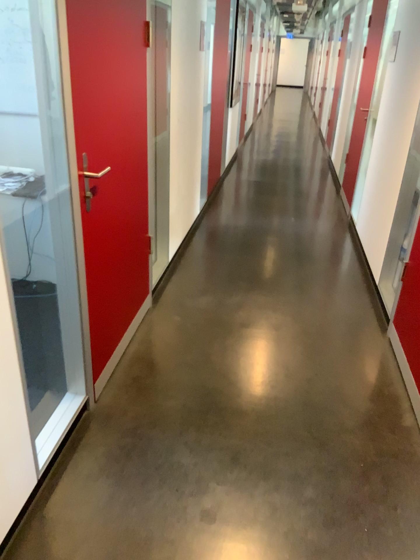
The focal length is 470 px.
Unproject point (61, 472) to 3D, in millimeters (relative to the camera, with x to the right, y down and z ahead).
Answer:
(-578, 776, 1830)

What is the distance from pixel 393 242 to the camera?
3.11 m

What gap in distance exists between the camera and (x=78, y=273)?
185 cm

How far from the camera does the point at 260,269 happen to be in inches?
146

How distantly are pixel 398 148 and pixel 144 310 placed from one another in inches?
80.3

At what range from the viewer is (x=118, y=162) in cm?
212

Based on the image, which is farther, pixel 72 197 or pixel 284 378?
pixel 284 378

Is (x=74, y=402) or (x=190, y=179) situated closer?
(x=74, y=402)

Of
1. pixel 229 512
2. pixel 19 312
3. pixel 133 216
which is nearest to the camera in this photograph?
pixel 229 512

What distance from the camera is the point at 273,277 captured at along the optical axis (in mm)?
3584

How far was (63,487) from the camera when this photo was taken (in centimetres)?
177

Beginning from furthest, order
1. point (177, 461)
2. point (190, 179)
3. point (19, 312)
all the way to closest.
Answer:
point (190, 179)
point (19, 312)
point (177, 461)

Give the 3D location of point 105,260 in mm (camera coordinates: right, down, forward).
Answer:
(-486, -63, 2184)

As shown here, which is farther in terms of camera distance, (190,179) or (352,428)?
(190,179)

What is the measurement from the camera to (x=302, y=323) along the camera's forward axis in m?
2.97

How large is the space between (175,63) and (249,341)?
1.90m

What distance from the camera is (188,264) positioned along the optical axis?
12.2ft

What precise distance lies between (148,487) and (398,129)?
284 cm

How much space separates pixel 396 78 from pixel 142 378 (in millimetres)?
2798

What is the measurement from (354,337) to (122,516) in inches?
68.4

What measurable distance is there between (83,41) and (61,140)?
14.6 inches

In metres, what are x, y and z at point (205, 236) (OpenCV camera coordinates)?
(-0.03, -0.35, 4.32)

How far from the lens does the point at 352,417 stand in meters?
2.19
